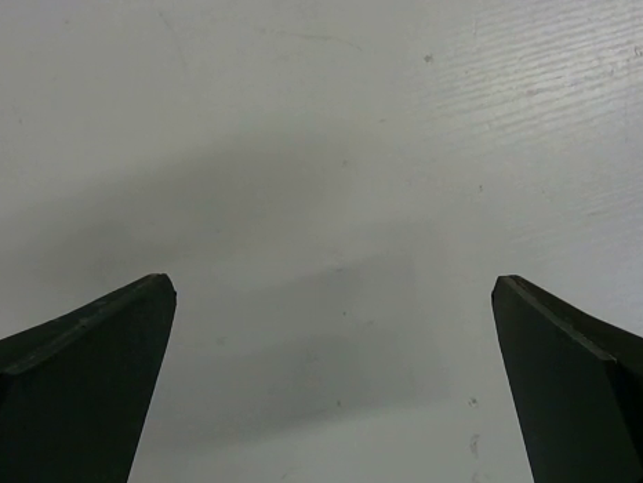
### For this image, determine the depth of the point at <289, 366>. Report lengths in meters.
0.25 meters.

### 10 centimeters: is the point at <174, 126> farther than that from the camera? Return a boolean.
True

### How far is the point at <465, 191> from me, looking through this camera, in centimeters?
22 centimeters.

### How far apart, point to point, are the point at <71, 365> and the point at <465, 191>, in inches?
7 inches.

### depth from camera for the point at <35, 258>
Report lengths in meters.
0.25 meters.

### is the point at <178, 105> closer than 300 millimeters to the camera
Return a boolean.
True

